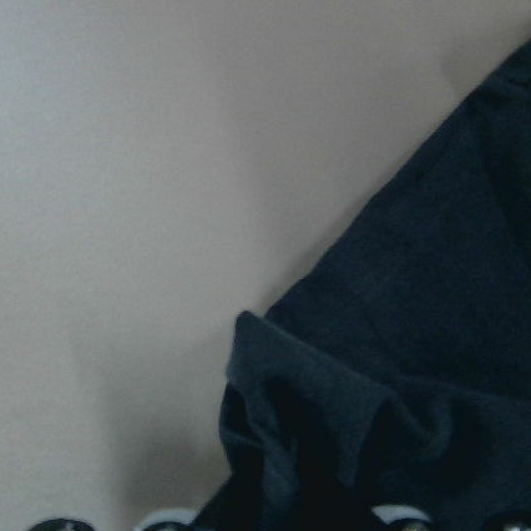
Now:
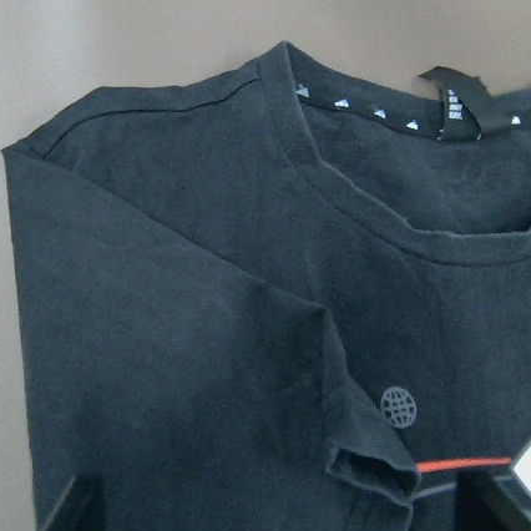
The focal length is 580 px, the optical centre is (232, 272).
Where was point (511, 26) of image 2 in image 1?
out of view
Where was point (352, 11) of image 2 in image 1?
out of view
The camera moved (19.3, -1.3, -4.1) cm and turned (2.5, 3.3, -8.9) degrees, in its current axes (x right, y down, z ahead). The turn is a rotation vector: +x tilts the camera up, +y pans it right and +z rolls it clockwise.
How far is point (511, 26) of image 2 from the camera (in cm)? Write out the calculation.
In image 1: out of view, so can't triangulate
Estimated depth ≈ 35.1 cm
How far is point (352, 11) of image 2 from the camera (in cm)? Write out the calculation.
In image 1: out of view, so can't triangulate
Estimated depth ≈ 32.4 cm
